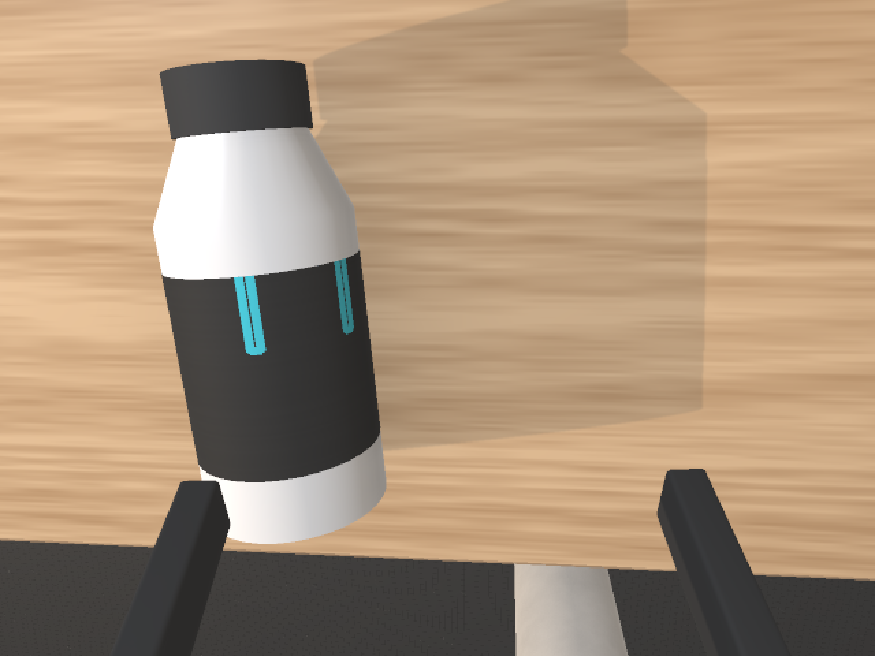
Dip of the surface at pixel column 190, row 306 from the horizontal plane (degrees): 25
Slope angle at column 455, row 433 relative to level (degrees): 0
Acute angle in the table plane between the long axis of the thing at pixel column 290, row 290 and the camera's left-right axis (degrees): 85
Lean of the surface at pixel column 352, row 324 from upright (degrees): 19
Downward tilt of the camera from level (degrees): 74
